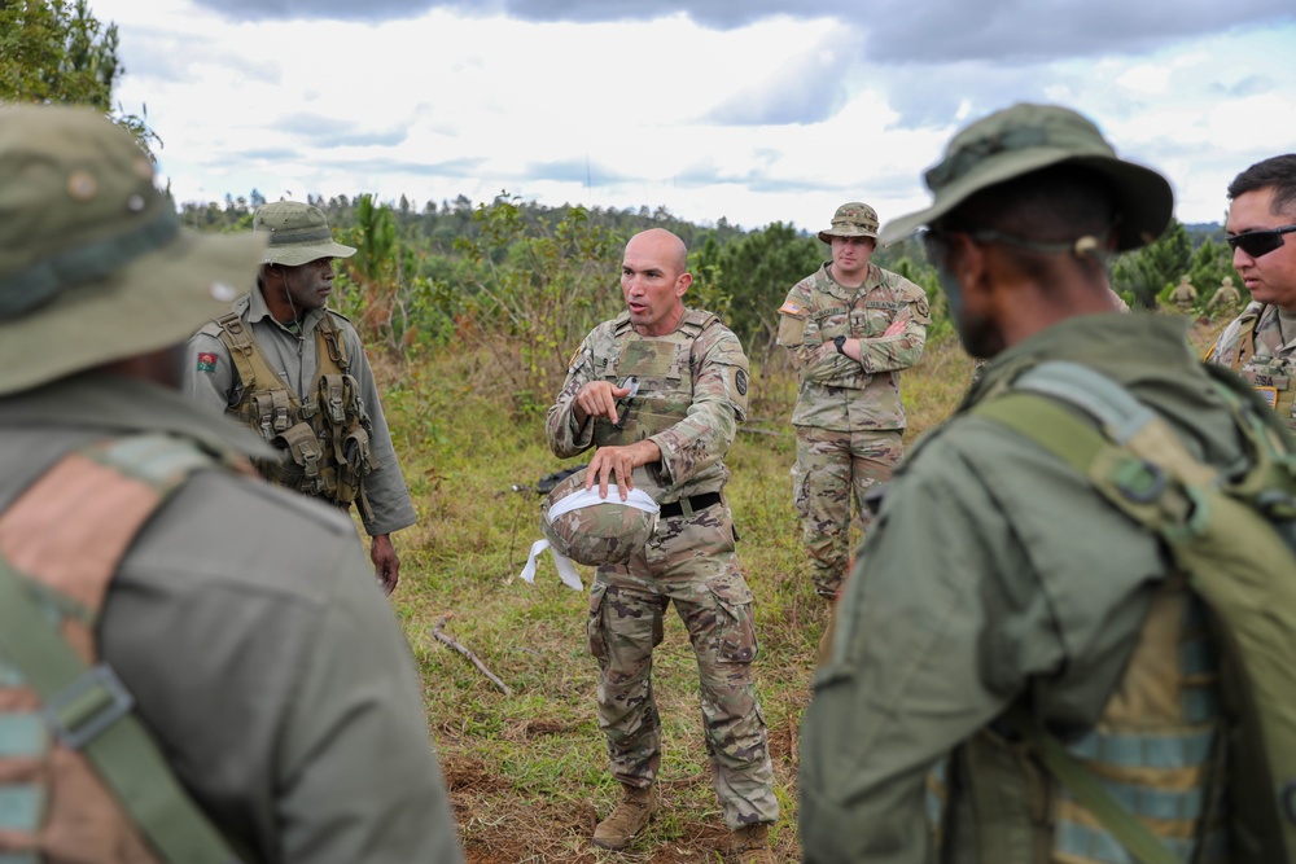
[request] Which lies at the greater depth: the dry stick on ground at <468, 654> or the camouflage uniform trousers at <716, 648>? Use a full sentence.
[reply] Measured from the camera, the farther of the dry stick on ground at <468, 654> and the camouflage uniform trousers at <716, 648> is the dry stick on ground.
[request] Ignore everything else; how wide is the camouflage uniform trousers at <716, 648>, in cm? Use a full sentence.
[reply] The physical width of the camouflage uniform trousers at <716, 648> comes out to 40.2 centimeters.
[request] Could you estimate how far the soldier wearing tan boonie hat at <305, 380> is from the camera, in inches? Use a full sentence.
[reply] In camera coordinates, the soldier wearing tan boonie hat at <305, 380> has a depth of 143.3 inches.
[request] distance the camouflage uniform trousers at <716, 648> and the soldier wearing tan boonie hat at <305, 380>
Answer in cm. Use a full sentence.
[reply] The segment joining the camouflage uniform trousers at <716, 648> and the soldier wearing tan boonie hat at <305, 380> has a length of 123.2 centimeters.
